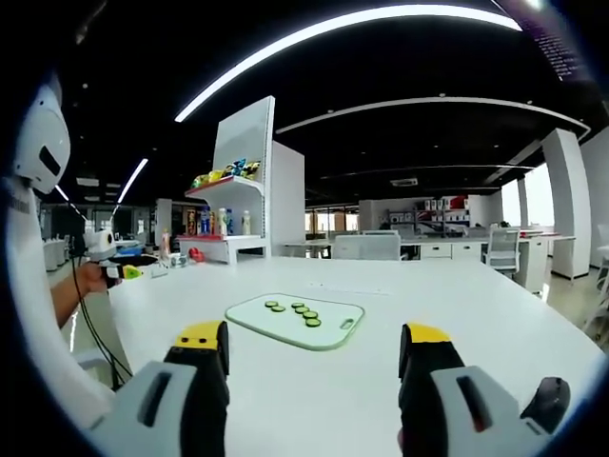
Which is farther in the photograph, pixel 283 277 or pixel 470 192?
pixel 470 192

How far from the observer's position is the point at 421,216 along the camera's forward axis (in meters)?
5.411

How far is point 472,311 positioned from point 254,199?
4.622 ft

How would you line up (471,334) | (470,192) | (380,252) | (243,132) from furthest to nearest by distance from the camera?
(470,192) > (243,132) > (380,252) > (471,334)

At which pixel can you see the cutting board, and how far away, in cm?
(334, 332), 32.8 cm

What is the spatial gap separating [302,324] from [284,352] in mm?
98

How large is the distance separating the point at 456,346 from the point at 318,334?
242mm

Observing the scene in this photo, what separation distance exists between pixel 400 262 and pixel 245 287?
0.807m

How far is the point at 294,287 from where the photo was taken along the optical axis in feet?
2.152

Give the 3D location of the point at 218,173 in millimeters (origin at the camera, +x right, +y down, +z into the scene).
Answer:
(-751, -426, 1360)

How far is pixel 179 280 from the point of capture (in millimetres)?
667

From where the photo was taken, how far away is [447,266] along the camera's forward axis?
804 mm

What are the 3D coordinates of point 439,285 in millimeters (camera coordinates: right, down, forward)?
(398, 181, 550)

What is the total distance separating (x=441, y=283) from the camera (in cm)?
56.3

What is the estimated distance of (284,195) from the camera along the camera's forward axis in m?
3.399

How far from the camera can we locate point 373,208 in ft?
19.130

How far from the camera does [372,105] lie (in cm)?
251.8

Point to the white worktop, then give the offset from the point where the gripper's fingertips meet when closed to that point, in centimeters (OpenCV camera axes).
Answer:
(457, 314), offset (29.1, 12.8, 19.8)

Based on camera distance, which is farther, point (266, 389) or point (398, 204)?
point (398, 204)
